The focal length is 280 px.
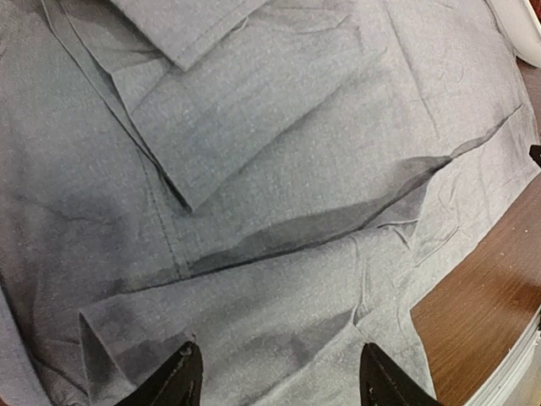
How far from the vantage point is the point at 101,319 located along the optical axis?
0.102m

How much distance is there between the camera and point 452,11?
240mm

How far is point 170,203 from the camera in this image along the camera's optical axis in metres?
0.128

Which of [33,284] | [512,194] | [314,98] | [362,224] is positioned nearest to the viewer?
[33,284]

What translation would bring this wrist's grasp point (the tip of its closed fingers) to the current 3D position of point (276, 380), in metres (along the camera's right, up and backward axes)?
(-0.002, -0.037, -0.041)

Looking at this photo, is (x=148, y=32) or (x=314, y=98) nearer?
(x=148, y=32)

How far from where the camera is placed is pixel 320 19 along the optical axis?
144 millimetres

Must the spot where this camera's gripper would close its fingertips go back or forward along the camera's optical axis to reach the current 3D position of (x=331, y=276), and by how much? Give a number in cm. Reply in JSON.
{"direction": "forward", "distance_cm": 5.3}

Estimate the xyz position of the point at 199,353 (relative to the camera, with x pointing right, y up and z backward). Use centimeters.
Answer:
(-2.9, -5.3, -9.4)

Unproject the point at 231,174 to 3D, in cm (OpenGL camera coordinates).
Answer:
(-2.3, 1.8, -13.9)

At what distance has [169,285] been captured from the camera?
0.119 metres

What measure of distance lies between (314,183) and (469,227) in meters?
0.174

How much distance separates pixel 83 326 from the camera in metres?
0.101

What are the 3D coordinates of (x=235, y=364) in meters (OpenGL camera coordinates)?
(-0.021, -0.075, -0.125)

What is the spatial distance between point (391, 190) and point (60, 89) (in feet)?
0.665

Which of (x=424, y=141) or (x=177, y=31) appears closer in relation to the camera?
(x=177, y=31)

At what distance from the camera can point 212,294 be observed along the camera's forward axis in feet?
0.408

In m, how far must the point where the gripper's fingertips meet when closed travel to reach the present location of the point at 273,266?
0.050

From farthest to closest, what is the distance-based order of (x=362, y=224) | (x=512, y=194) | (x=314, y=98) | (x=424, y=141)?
1. (x=512, y=194)
2. (x=424, y=141)
3. (x=362, y=224)
4. (x=314, y=98)

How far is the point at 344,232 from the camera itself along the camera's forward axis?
0.167 m

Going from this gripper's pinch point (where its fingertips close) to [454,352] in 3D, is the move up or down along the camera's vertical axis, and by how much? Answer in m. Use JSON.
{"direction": "down", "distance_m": 0.091}

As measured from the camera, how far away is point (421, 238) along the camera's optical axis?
0.634ft

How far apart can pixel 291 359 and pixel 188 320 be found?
0.194 feet

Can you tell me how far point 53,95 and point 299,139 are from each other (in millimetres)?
132

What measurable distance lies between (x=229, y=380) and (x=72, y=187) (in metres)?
0.118

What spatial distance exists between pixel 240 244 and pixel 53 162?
0.101 m

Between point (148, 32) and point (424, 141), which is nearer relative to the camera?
point (148, 32)
